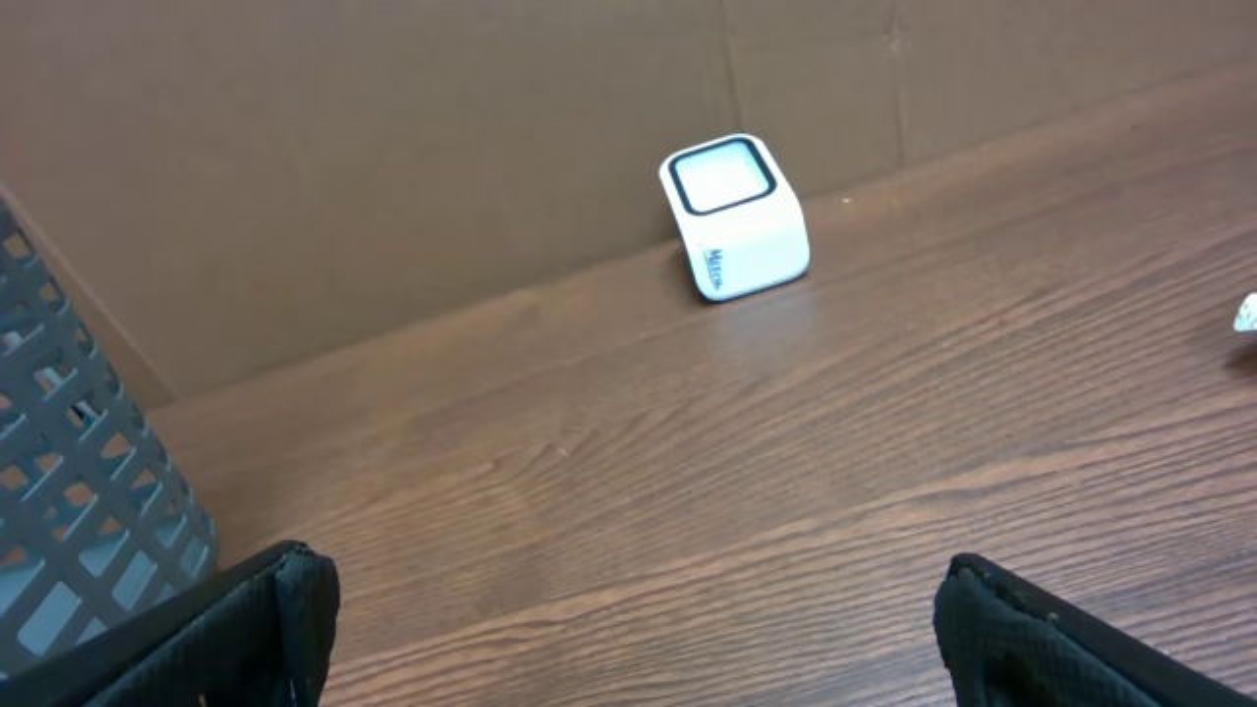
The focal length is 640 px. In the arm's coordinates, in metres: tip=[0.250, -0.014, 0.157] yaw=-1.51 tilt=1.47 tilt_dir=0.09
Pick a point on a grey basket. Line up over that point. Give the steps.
Grey basket: at (107, 529)
Spot straight below the gripper: below the picture
Gap right in the picture ≈ -0.256 m
Gap up in the picture ≈ 0.133 m
Picture right, in the arm's axes = (cos(yaw), sin(yaw)) = (cos(-1.51), sin(-1.51)) = (0.061, -0.998)
Picture up, in the arm's axes = (-sin(yaw), cos(yaw)) = (0.998, 0.061)
Move = gap right × picture right + gap up × picture up = -0.256 × (0.061, -0.998) + 0.133 × (0.998, 0.061) = (0.117, 0.264) m
New position = tip + move = (0.250, -0.014) + (0.117, 0.264) = (0.367, 0.250) m
Length of the move = √(0.117² + 0.264²) = 0.289 m
Lined up already (within 0.02 m)? 0.289 ≥ 0.02, so no
